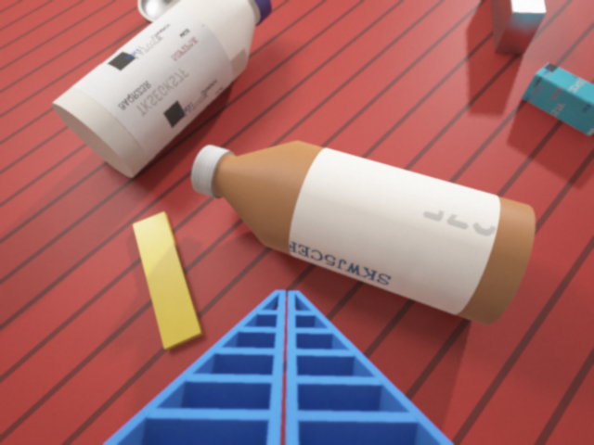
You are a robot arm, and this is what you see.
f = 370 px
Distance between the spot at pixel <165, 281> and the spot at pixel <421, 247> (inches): 5.9
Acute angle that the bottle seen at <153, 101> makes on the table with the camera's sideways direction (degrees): 54
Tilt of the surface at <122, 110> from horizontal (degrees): 44
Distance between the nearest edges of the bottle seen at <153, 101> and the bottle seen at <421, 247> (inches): 1.7
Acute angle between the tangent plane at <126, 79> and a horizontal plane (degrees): 22
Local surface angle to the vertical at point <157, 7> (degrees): 55
